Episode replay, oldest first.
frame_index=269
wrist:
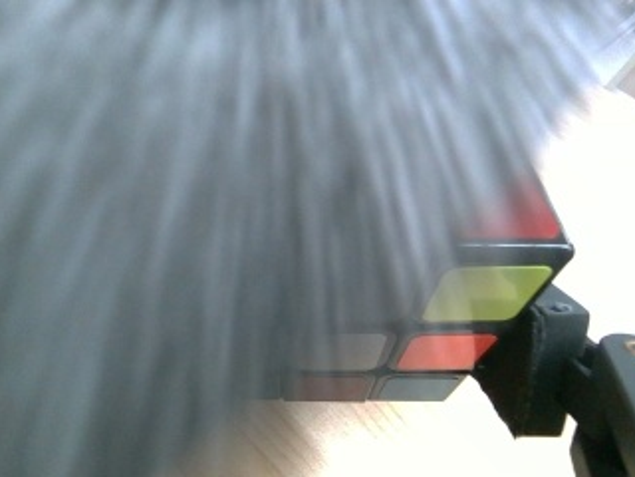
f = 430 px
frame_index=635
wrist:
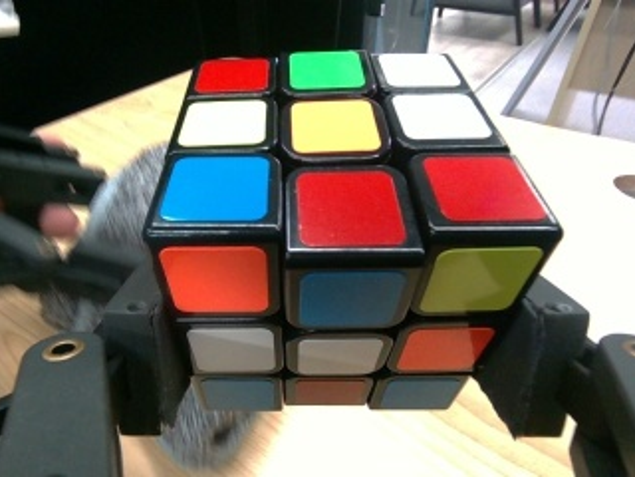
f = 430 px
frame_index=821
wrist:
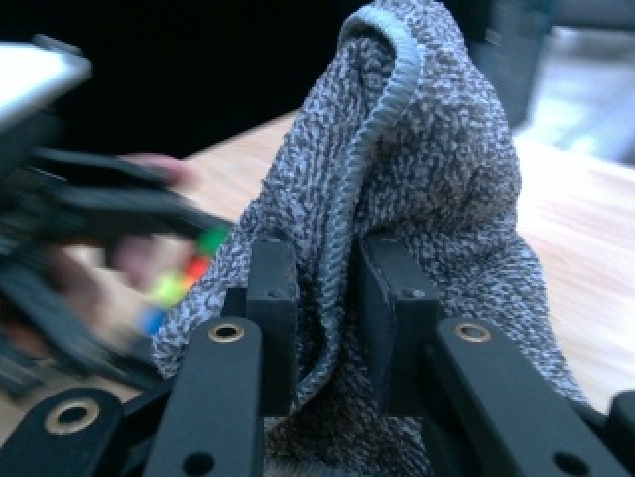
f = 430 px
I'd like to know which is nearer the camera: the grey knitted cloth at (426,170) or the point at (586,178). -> The grey knitted cloth at (426,170).
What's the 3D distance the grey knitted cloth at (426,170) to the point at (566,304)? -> 26 centimetres.
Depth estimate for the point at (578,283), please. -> 32 centimetres.
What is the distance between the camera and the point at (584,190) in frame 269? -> 30 centimetres.
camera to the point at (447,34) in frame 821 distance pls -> 10 centimetres.
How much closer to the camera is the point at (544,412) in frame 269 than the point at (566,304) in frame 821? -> 22 centimetres.
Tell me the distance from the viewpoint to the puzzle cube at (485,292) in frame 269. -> 7 centimetres.
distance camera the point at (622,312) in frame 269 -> 23 centimetres.
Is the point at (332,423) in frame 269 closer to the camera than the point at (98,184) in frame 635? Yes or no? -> Yes.
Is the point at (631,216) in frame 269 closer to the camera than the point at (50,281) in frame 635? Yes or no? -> No.
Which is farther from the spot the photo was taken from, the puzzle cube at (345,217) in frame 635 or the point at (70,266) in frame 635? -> The point at (70,266) in frame 635.
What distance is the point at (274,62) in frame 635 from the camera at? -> 9 centimetres.
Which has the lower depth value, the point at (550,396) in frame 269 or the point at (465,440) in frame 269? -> The point at (550,396) in frame 269.
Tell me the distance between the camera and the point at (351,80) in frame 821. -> 10 centimetres.
